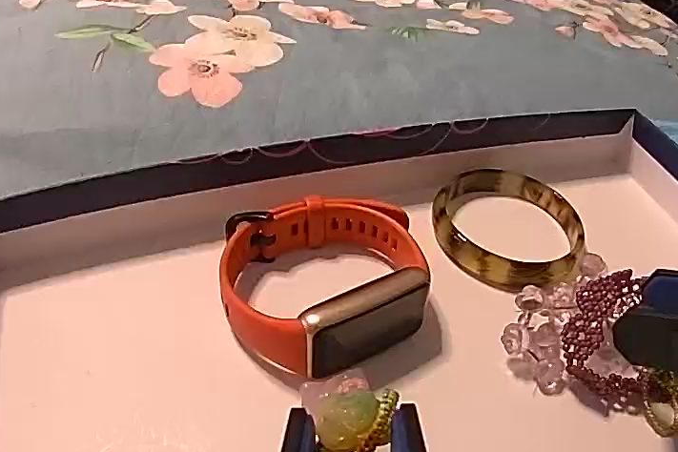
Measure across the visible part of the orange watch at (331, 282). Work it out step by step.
Physical span ~ 6.4 cm
Edges: (224, 308), (426, 261)
Span in pixels = sqrt((426 - 224)**2 + (308 - 261)**2) = 207 px
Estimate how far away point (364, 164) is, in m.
0.222
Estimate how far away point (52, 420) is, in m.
0.155
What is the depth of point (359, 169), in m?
0.222
